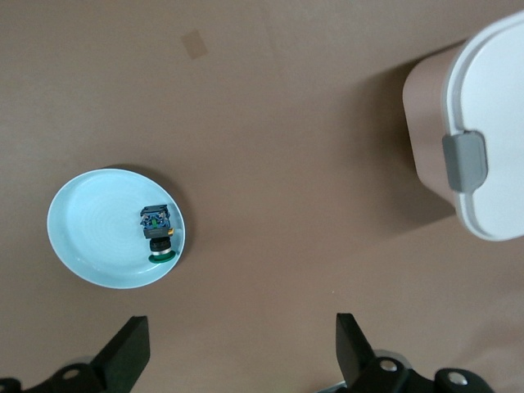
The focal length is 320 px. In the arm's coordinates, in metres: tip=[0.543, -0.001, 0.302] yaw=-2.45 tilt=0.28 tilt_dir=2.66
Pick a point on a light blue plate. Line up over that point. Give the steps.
Light blue plate: at (95, 232)
Going straight down, the gripper lands at: (233, 171)
Offset right in the image ≈ -0.205 m
Offset up in the image ≈ -0.082 m
Image right, in the arm's axes = (cos(yaw), sin(yaw)) = (cos(-2.45), sin(-2.45)) = (-0.770, -0.638)
Image up, in the arm's axes = (-sin(yaw), cos(yaw)) = (0.638, -0.770)
Move = offset right · image right + offset up · image up = -0.205 · (-0.770, -0.638) + (-0.082) · (0.638, -0.770) = (0.106, 0.194) m
Goal = tip + move = (0.543, -0.001) + (0.106, 0.194) = (0.649, 0.193) m
Distance to move = √(0.106² + 0.194²) = 0.221 m
Lined up to begin with (within 0.02 m)? 0.221 ≥ 0.02, so no
